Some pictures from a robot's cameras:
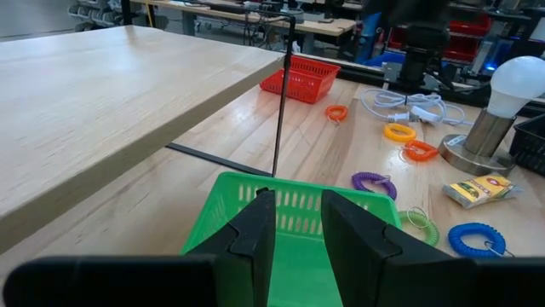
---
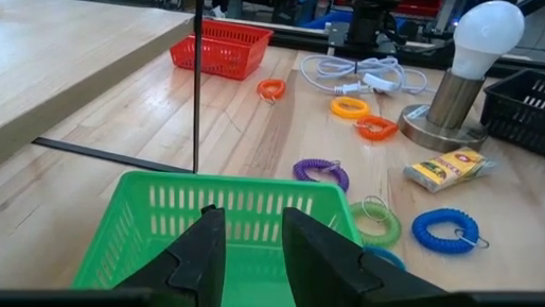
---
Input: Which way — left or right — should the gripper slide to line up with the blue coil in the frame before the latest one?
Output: right
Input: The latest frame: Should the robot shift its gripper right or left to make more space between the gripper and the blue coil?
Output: left
